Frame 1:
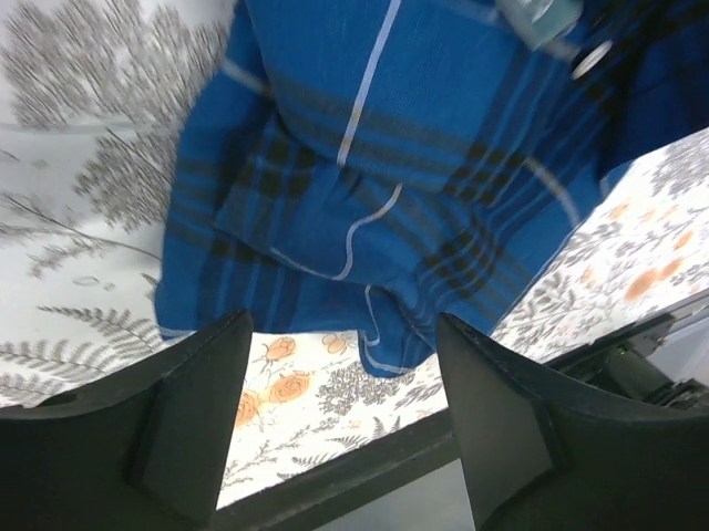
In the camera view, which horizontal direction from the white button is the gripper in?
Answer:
left
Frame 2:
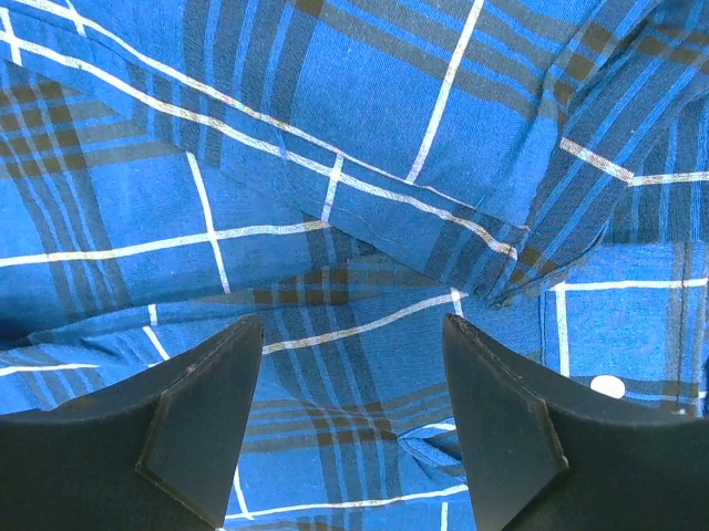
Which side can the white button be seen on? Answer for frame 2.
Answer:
right
